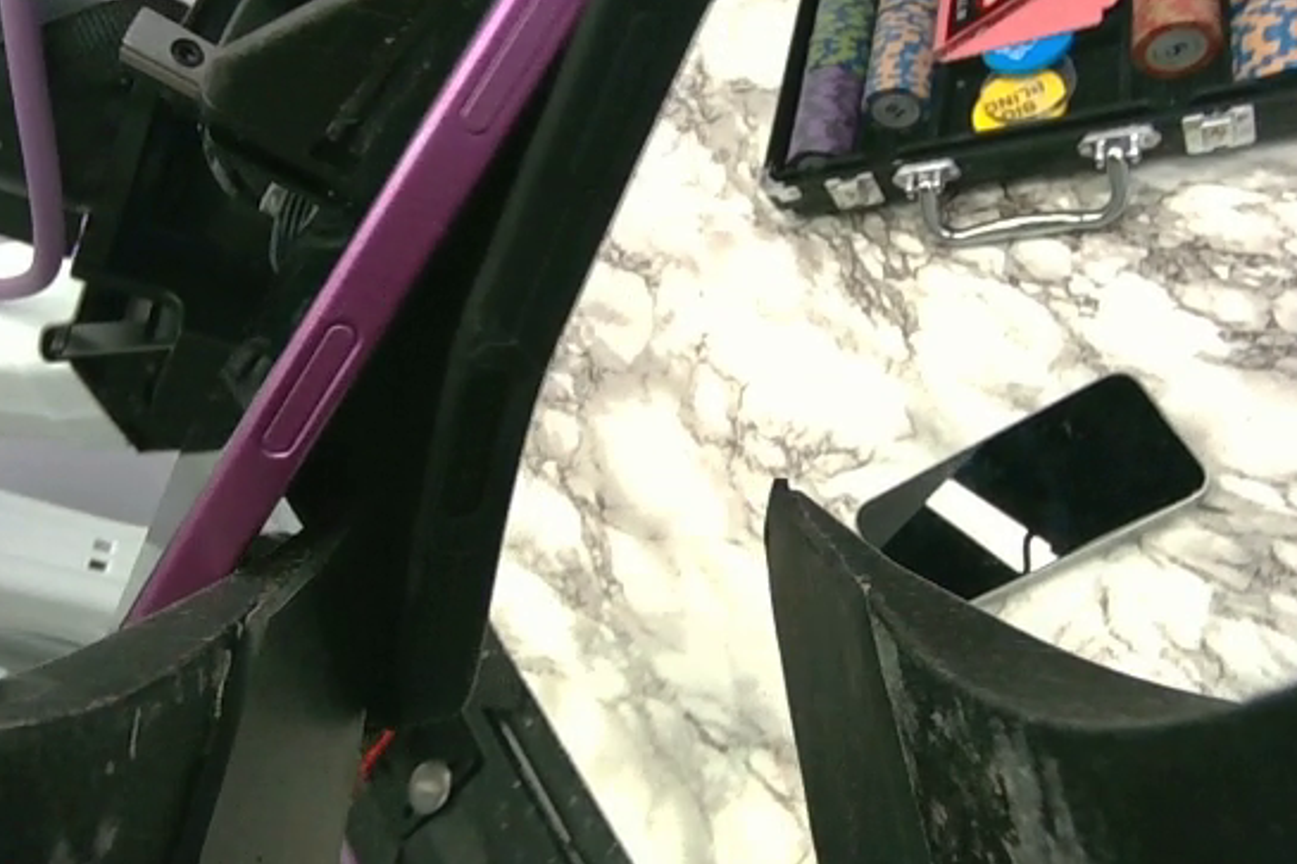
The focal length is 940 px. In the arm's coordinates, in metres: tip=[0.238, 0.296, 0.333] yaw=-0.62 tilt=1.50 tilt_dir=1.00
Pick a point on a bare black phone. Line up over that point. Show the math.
Bare black phone: pixel (1034, 489)
Spot straight below the gripper: (1017, 828)
Error right in the image ≈ 0.042 m
Error up in the image ≈ 0.136 m
Image right, in the arm's axes = (cos(yaw), sin(yaw)) = (cos(-0.62), sin(-0.62)) = (0.814, -0.581)
Image up, in the arm's axes = (-sin(yaw), cos(yaw)) = (0.581, 0.814)
Move = error right · image right + error up · image up = 0.042 · (0.814, -0.581) + 0.136 · (0.581, 0.814) = (0.113, 0.086) m
New position = tip + move = (0.238, 0.296) + (0.113, 0.086) = (0.351, 0.382) m
Length of the move = √(0.113² + 0.086²) = 0.142 m
Lined up already (within 0.02 m)? 0.142 ≥ 0.02, so no
